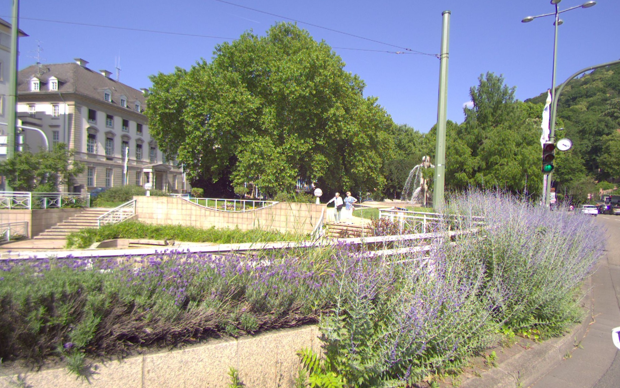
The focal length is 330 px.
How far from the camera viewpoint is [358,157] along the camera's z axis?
1467 inches

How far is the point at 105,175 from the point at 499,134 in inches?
2197

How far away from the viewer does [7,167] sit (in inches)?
731

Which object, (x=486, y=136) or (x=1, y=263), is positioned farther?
(x=486, y=136)

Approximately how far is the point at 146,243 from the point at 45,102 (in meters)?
44.4

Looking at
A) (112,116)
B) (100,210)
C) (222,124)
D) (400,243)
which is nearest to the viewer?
(400,243)

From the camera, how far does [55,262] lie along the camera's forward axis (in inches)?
558

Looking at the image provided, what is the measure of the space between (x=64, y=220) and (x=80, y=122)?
118 feet

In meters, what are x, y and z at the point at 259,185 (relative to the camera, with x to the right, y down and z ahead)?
(-4.42, -0.71, 28.72)

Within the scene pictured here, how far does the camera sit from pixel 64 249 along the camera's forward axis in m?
15.0

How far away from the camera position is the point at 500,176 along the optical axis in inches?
1435

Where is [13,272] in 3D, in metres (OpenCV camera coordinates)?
(-12.55, 3.19, 13.87)

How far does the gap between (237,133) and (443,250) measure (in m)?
30.7

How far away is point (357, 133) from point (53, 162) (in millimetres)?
25919

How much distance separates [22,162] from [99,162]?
3658 centimetres

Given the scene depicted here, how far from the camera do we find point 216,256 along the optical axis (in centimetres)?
1628

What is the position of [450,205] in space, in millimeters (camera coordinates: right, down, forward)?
(4171, 345, 9829)

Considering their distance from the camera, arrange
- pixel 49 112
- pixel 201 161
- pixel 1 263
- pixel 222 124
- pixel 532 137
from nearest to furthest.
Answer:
1. pixel 1 263
2. pixel 222 124
3. pixel 201 161
4. pixel 532 137
5. pixel 49 112

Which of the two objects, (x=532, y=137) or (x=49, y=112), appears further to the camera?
(x=49, y=112)

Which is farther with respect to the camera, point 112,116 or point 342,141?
point 112,116

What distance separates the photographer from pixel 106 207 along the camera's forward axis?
2076 cm

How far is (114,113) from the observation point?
175ft

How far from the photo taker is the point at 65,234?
15.5 meters
